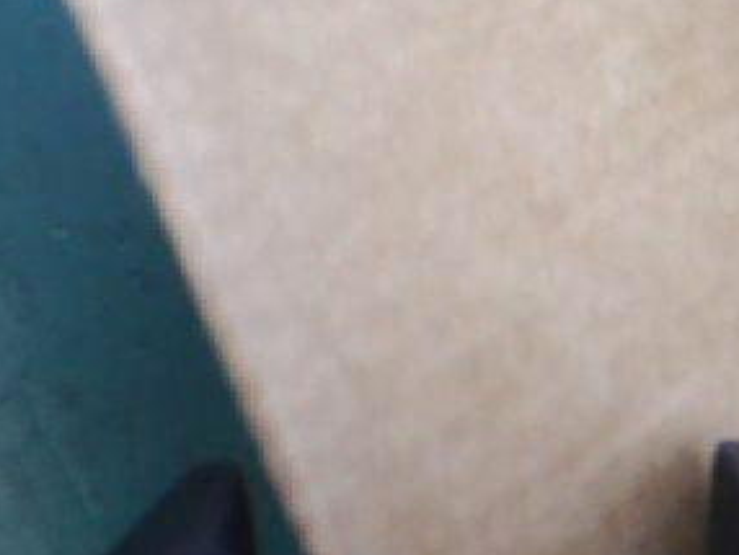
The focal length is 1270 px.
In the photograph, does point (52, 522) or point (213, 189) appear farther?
point (52, 522)

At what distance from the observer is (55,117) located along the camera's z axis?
20.6 cm

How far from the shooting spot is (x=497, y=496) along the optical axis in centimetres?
10.8

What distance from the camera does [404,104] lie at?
0.104m

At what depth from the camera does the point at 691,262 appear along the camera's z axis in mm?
127

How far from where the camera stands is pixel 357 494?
9.9 centimetres

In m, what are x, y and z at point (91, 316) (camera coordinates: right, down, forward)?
(-0.045, 0.006, 0.213)

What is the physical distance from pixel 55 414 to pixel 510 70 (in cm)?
12.8

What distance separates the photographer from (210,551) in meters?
0.103

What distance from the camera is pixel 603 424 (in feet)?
0.383

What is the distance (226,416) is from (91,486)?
2.5 centimetres

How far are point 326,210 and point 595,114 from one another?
0.111ft

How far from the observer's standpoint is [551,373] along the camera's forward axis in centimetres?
11.3

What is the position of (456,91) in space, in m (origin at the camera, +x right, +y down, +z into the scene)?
(0.007, -0.016, 0.108)

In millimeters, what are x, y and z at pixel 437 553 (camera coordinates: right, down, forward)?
(6, 22, 103)

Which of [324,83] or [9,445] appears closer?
[324,83]

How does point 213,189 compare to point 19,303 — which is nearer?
point 213,189

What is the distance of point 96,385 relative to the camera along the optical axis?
21.5 centimetres
